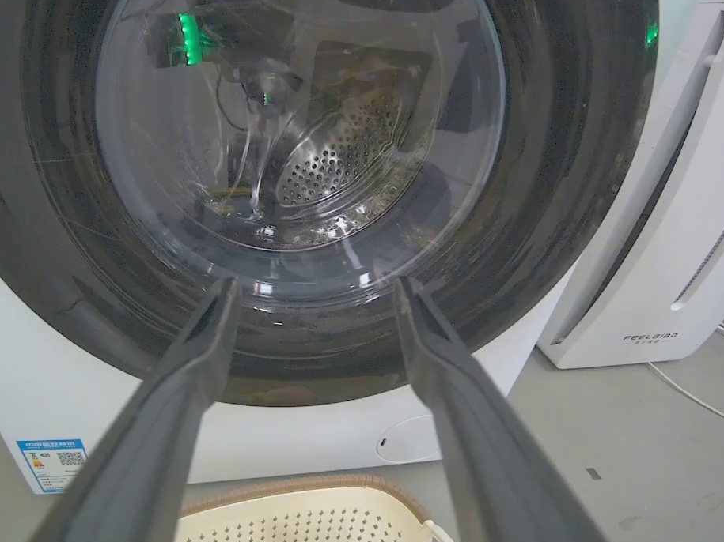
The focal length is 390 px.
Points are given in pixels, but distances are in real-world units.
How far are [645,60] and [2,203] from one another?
445 millimetres

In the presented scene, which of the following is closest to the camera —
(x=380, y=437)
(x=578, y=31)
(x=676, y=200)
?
(x=578, y=31)

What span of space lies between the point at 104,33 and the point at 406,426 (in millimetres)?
518

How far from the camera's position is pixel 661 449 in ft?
2.371

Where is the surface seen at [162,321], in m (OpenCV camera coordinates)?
(-0.173, 0.044, 0.320)

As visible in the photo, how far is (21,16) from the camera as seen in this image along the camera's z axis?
7.55 inches

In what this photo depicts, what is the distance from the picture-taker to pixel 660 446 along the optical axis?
2.399ft

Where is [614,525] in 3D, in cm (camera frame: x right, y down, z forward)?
(37.2, 37.6, 58.8)

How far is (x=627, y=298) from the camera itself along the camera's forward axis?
2.450 ft

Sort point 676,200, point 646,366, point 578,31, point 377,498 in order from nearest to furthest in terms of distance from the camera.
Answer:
point 578,31
point 377,498
point 676,200
point 646,366

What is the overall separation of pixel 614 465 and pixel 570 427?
0.282ft

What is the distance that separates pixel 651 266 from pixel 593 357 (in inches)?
9.39

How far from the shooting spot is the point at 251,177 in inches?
13.28

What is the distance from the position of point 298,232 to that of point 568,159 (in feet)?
0.776

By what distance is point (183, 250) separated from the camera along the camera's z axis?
332 mm

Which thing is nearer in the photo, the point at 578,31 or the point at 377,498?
the point at 578,31

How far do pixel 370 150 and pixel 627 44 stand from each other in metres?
0.197

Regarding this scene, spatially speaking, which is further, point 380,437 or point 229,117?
point 380,437

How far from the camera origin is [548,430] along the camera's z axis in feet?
2.373

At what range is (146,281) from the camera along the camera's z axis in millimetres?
307

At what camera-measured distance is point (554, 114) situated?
0.970 feet

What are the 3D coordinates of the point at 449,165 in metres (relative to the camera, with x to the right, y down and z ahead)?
(0.077, -0.095, 0.352)

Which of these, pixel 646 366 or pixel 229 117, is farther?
pixel 646 366
